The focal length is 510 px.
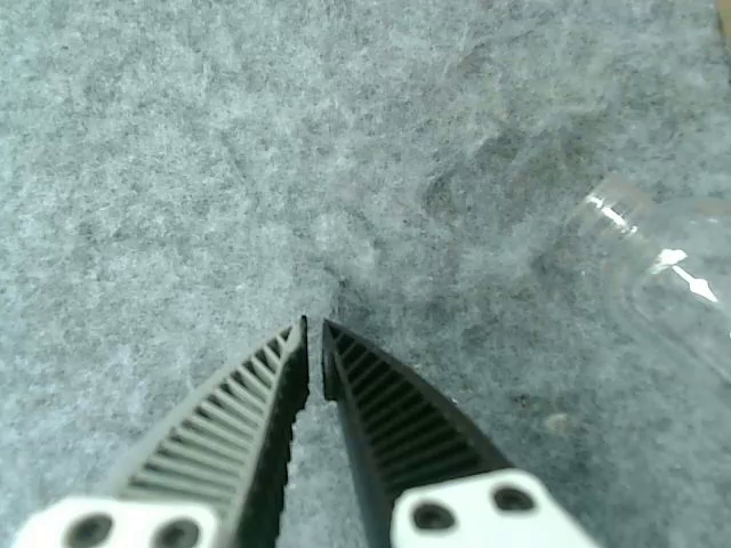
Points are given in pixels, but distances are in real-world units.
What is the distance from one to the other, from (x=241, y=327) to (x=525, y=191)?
0.091 metres

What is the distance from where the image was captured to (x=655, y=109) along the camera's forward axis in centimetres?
15.4

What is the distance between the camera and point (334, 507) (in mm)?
136

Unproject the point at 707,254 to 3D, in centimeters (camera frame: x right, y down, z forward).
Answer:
(9.4, -0.7, 14.2)

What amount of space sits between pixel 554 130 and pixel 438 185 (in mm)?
39

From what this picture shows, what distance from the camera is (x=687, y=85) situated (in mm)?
152

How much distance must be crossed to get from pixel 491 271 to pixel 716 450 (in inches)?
2.94

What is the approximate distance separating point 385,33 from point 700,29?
0.097 meters

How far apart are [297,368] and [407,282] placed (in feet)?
0.144

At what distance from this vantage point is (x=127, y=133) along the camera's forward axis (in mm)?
158

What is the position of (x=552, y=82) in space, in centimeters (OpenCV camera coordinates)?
(5.7, -6.0, 15.6)

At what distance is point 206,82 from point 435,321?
101mm

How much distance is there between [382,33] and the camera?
0.161m

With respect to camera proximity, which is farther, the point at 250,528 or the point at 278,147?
the point at 278,147

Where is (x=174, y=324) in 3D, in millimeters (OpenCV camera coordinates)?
(-54, 12, 146)

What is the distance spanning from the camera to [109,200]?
0.154 meters

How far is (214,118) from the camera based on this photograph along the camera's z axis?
15.8cm

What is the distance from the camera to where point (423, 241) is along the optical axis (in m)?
0.148

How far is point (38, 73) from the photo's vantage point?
162 mm

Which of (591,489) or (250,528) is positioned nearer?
(250,528)

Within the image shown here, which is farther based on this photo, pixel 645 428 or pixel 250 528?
pixel 645 428
